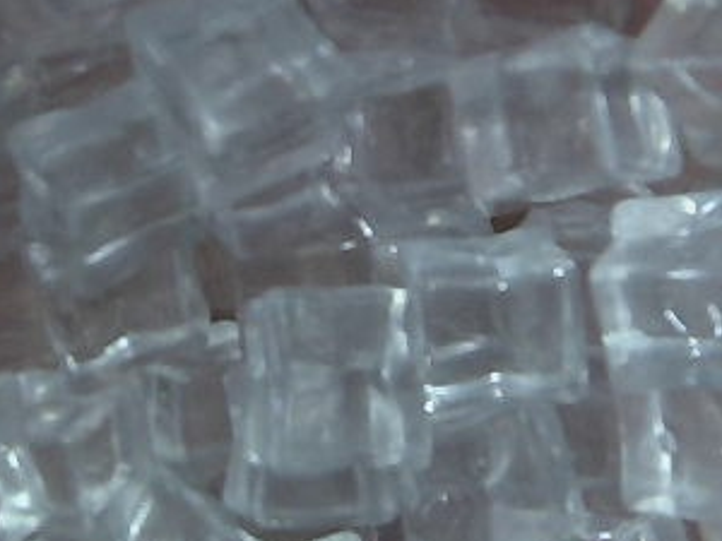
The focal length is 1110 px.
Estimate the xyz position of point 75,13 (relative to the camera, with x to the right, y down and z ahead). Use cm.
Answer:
(-3.7, -3.3, 14.1)

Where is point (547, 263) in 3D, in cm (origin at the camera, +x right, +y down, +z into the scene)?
(2.7, -0.1, 16.4)

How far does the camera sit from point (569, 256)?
165 millimetres

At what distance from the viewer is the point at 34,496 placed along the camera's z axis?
0.550ft

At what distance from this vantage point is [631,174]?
0.158 meters

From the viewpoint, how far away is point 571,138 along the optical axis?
15.6cm

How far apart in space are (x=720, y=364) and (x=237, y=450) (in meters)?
0.072

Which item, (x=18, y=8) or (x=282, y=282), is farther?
(x=282, y=282)

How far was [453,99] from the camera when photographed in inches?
6.16

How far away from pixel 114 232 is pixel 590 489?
82 mm

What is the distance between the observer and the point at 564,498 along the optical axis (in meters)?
0.175

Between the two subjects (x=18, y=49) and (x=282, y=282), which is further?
(x=282, y=282)

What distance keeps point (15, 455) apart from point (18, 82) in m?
0.056

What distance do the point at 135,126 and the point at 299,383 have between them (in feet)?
0.143

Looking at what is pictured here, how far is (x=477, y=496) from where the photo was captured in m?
0.173

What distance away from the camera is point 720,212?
0.160 meters

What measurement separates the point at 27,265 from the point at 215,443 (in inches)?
1.59

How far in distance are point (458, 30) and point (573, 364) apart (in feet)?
0.171

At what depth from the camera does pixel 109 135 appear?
0.514 ft

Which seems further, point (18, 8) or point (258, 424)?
point (258, 424)

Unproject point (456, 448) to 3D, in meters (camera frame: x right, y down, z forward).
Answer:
(0.014, 0.026, 0.170)
